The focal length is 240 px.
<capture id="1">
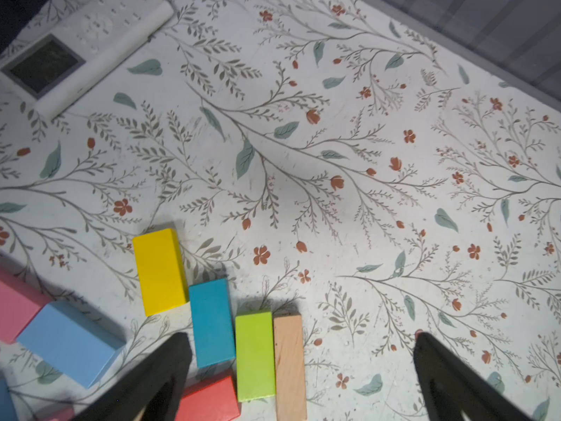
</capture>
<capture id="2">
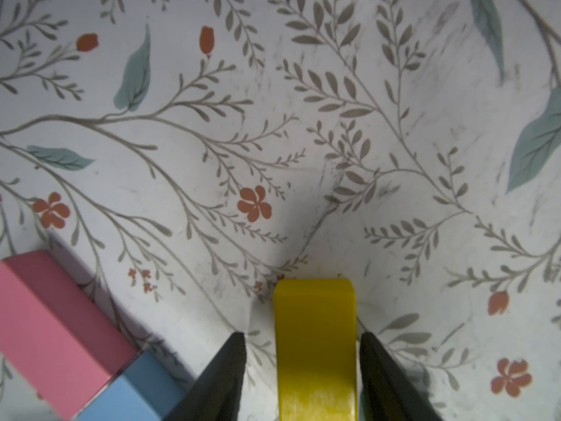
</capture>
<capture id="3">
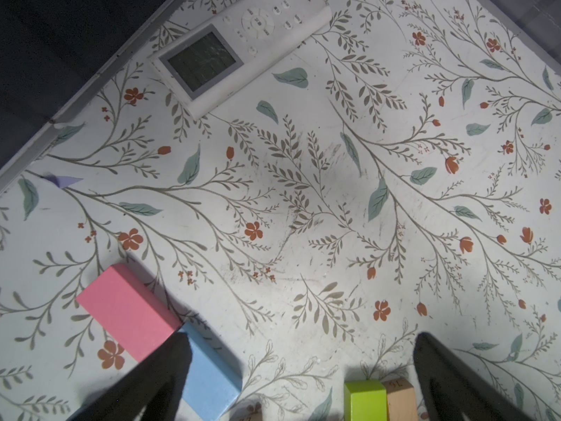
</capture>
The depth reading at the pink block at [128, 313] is 0.168 meters.
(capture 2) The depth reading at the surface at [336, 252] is 0.097 meters.
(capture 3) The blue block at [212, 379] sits 0.168 meters from the camera.
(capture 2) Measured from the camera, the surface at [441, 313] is 0.093 meters away.
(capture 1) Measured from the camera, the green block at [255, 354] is 0.197 meters away.
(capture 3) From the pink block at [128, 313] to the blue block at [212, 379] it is 0.071 meters.
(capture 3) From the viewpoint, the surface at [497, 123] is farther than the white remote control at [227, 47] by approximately 0.038 meters.
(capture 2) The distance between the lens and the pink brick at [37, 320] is 0.100 meters.
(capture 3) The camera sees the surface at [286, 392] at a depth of 0.185 meters.
